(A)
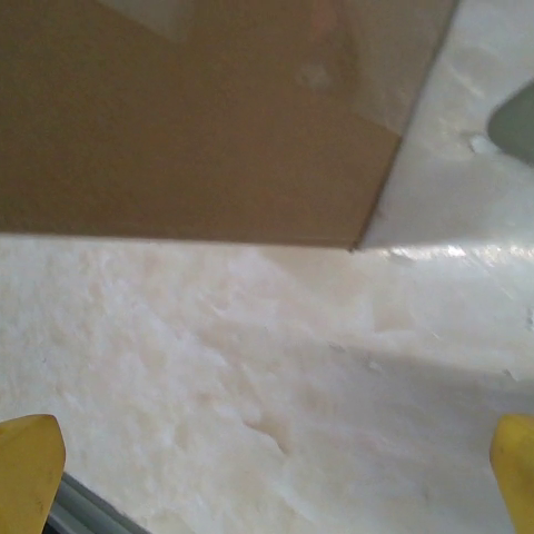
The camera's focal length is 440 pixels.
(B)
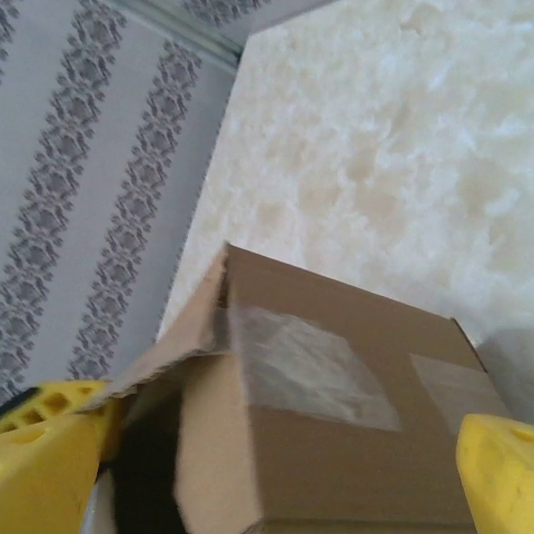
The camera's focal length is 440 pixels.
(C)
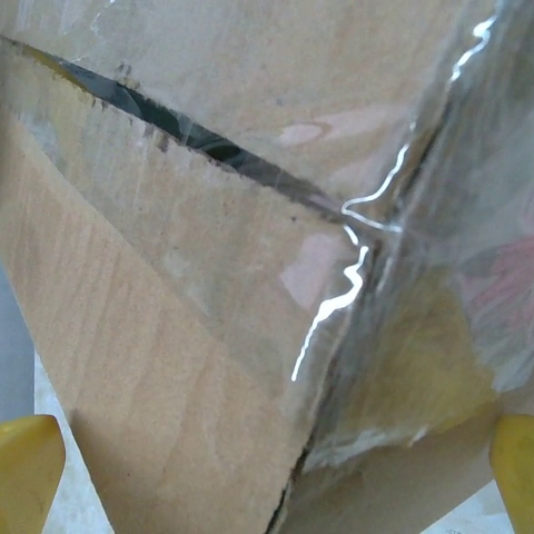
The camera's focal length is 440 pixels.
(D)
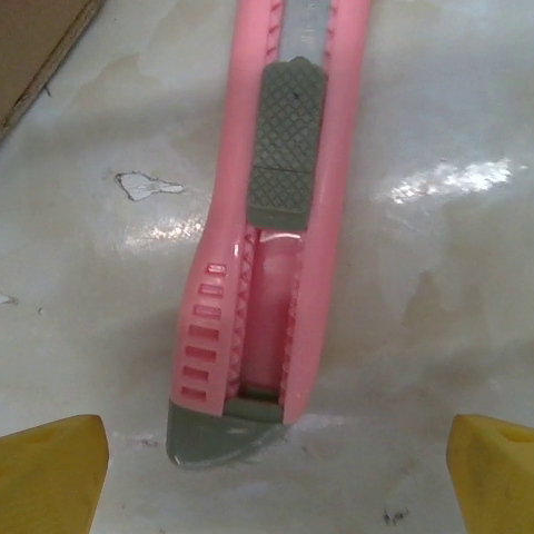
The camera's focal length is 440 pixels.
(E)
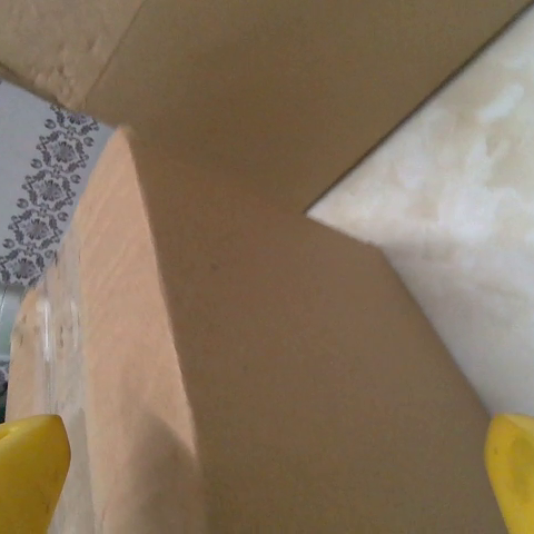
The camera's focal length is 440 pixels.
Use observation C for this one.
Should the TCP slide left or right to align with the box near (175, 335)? left
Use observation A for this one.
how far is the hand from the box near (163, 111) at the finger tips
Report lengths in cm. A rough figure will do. about 7 centimetres
